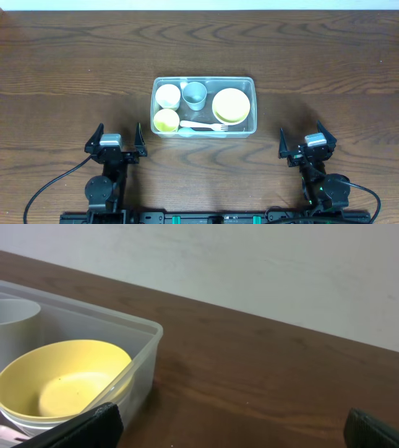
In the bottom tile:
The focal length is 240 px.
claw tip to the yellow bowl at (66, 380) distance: 24.7 cm.
